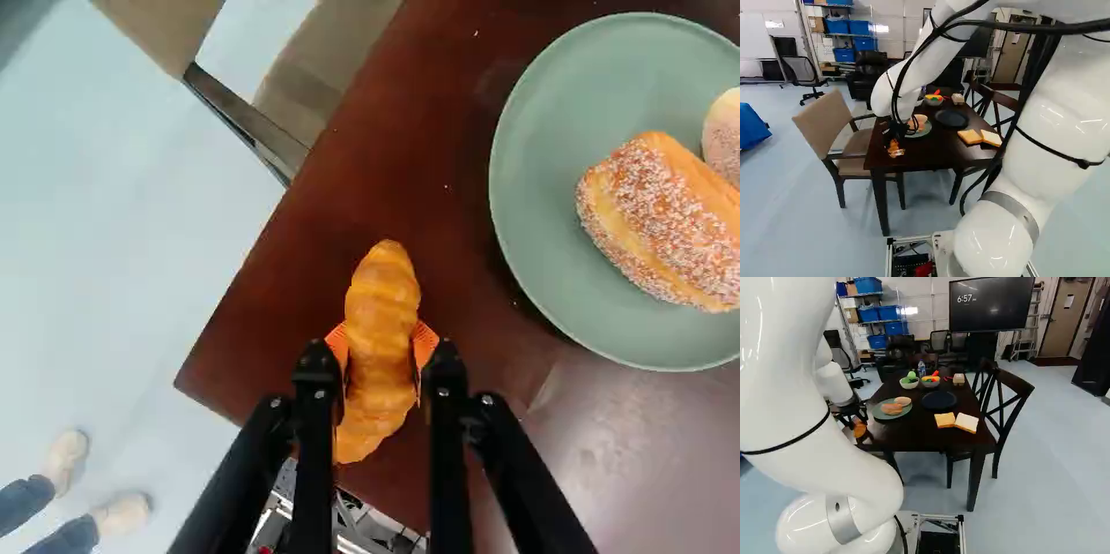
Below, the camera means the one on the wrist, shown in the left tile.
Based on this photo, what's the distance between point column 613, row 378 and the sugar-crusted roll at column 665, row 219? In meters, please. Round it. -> 0.12
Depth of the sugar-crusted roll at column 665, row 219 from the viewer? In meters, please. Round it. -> 0.15
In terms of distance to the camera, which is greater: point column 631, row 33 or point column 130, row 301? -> point column 130, row 301
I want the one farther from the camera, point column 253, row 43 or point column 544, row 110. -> point column 253, row 43
